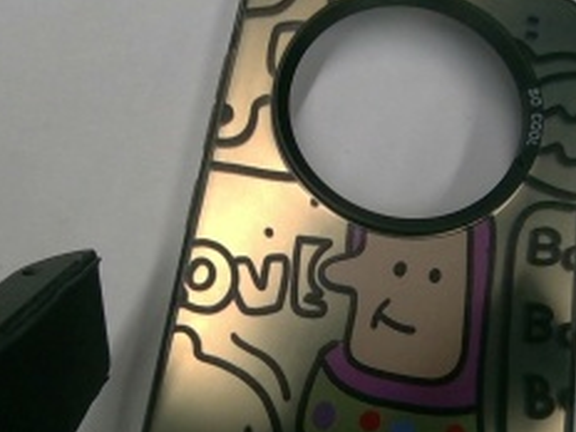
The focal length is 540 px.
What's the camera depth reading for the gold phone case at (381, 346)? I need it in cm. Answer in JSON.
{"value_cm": 10.1}
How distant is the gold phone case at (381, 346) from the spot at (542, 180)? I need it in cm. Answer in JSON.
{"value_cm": 4.8}
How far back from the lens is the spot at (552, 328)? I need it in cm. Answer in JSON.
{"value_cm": 10.2}
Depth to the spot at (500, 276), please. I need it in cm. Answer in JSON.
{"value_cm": 10.4}
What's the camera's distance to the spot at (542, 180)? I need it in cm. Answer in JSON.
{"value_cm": 10.9}
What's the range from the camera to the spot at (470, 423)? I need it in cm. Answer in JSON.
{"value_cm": 9.8}
